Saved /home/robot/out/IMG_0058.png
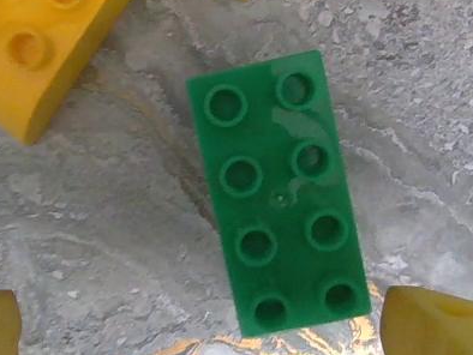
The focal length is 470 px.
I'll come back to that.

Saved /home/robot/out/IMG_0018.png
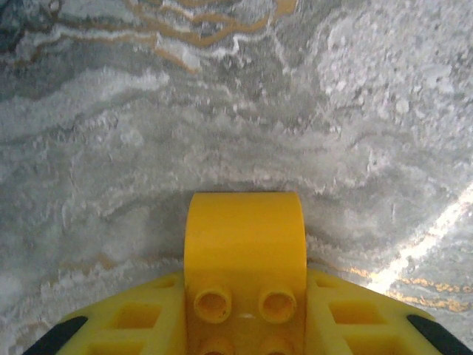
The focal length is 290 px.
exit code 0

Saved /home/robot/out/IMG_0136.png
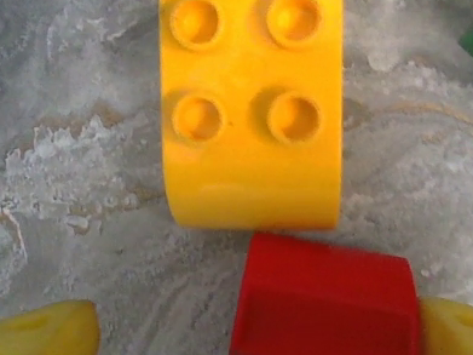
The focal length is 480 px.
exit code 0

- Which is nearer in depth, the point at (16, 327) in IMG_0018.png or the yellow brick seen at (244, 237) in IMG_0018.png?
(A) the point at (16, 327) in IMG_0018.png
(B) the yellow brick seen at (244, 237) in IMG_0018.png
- B
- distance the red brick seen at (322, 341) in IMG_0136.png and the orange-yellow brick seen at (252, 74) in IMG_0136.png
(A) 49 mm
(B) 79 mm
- A
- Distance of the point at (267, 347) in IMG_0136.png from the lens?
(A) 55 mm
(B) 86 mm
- B
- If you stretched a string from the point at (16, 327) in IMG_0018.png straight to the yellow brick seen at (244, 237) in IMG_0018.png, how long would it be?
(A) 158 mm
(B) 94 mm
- B
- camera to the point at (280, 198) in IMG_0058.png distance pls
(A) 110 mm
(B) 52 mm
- A
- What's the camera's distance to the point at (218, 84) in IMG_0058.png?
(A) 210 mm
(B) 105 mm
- B
